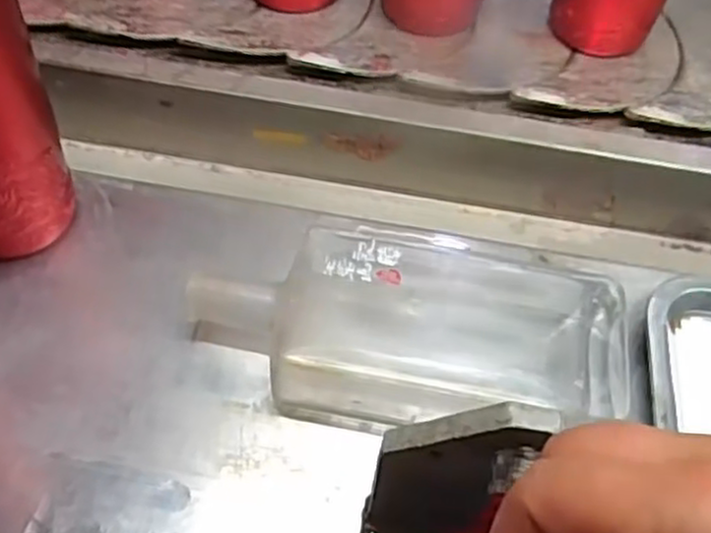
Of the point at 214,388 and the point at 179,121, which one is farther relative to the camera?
the point at 179,121

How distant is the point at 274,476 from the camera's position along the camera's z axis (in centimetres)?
36.9

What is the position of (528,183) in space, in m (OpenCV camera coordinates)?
(0.115, -0.055, 0.492)

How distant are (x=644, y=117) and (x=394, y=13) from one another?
0.193 metres

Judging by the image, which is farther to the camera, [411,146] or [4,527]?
[411,146]

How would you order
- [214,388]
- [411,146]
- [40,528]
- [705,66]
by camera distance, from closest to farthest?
[40,528] → [214,388] → [411,146] → [705,66]

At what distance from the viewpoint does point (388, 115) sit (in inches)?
18.83

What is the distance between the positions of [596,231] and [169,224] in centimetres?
28.9

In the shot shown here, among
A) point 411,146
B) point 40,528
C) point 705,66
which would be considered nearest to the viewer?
point 40,528

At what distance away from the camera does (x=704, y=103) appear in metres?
0.508

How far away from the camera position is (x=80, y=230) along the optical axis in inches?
18.03

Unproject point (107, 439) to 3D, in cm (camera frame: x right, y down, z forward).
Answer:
(-12.5, 8.7, 37.5)

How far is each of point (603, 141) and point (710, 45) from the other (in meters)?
0.158

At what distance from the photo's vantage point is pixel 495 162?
0.478 m

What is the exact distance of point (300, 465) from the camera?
0.373m

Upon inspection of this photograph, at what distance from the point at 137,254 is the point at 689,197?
0.354 metres

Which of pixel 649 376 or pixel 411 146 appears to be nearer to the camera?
pixel 649 376

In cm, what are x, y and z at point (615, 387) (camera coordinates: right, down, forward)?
(13.5, 6.3, 38.4)

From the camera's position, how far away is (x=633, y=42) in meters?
0.532

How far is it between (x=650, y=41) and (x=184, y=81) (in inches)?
13.31

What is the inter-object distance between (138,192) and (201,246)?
6.6 centimetres

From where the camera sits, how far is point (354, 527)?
0.353m

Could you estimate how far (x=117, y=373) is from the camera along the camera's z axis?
39.7cm
